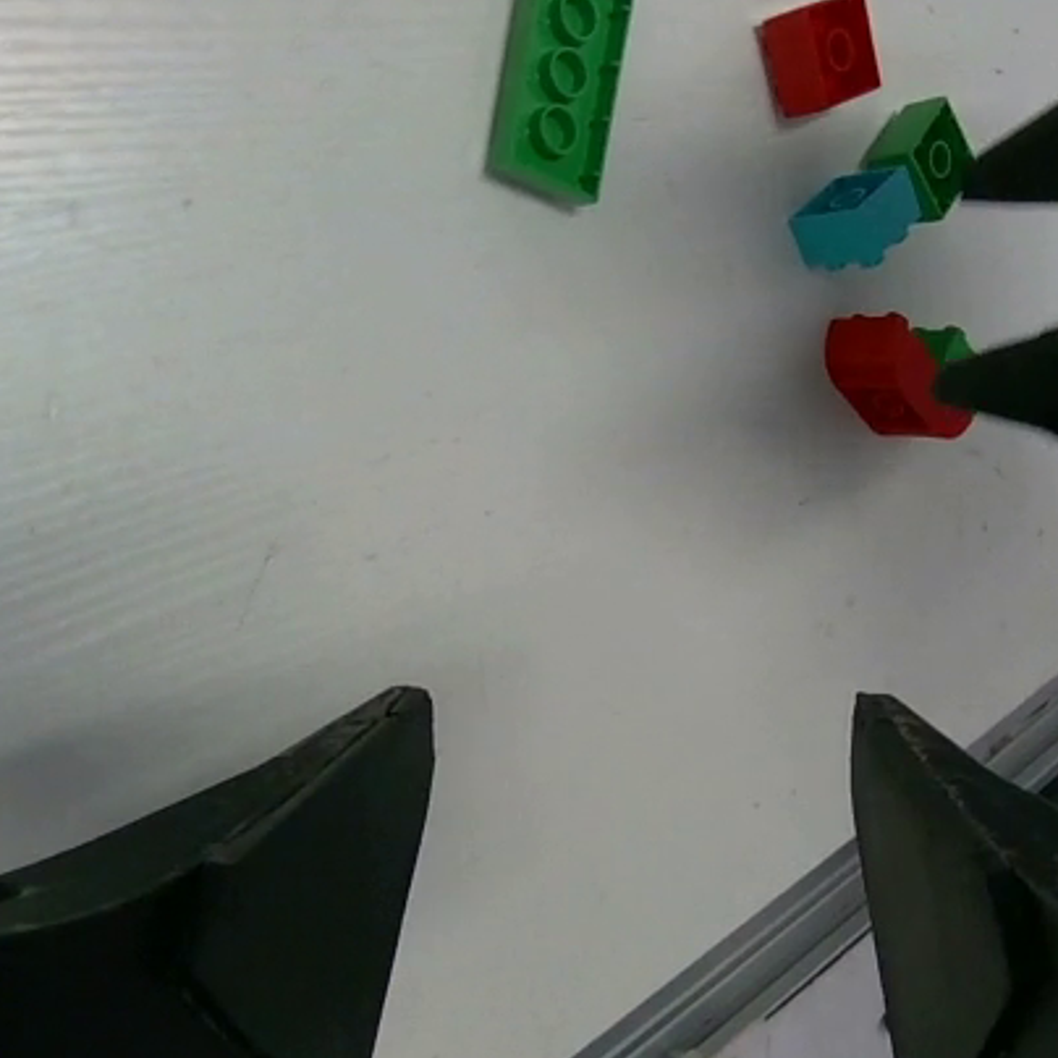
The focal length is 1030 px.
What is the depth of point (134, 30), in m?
0.225
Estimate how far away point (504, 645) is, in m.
0.316
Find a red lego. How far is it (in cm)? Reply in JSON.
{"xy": [818, 45], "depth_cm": 33.6}
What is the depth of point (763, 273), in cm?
36.3
